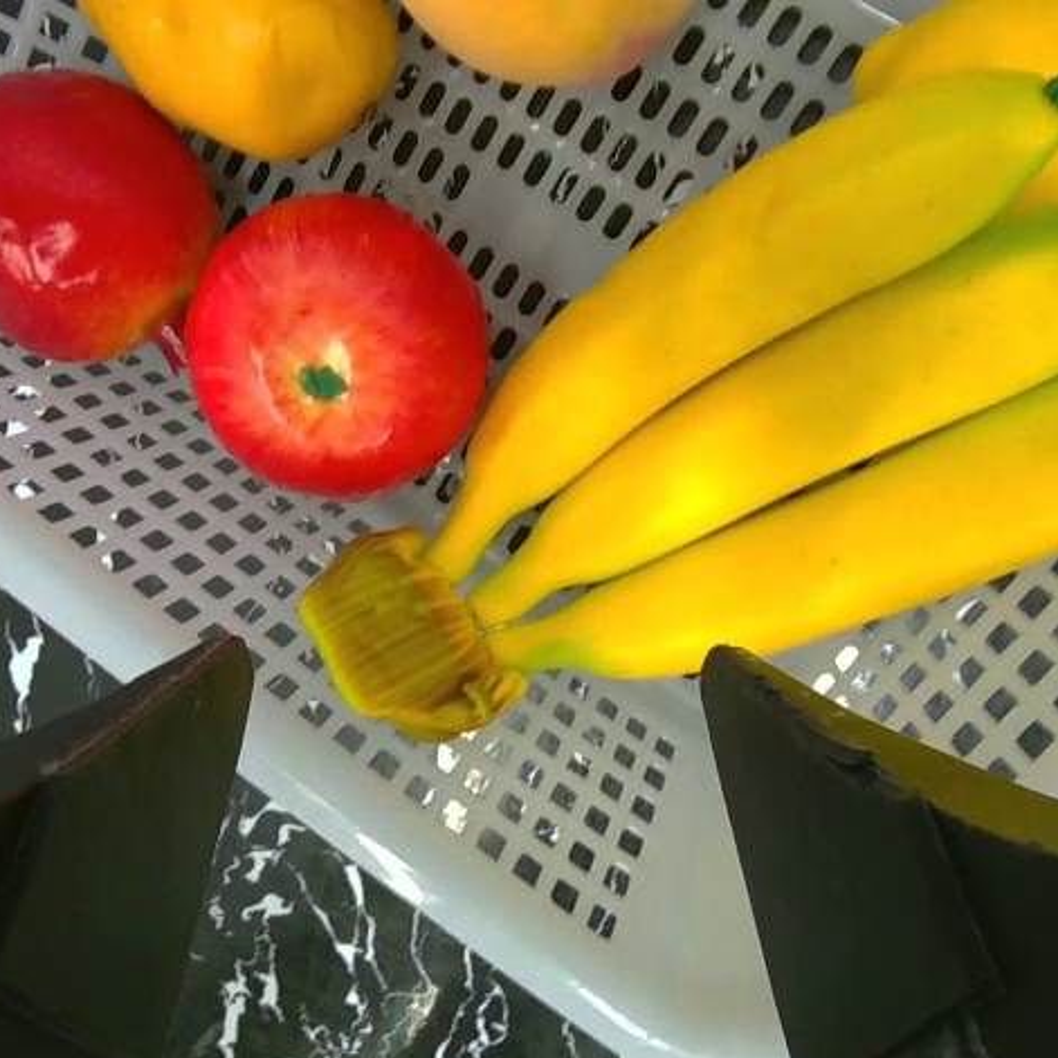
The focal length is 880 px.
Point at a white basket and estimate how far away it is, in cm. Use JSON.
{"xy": [562, 836], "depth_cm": 21.7}
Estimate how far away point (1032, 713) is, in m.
0.17
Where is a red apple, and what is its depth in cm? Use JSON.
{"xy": [338, 326], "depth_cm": 20.6}
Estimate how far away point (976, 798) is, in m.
0.08
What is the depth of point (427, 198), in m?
0.26
